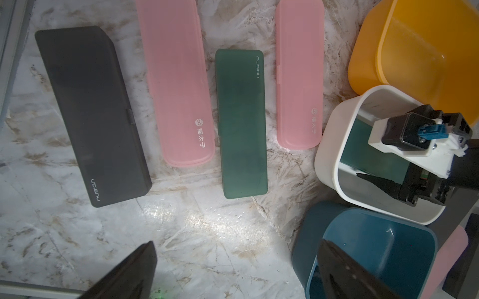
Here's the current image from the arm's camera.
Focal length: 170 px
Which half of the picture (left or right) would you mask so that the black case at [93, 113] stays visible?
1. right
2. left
1.
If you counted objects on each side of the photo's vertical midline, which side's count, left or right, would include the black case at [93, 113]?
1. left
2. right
1.
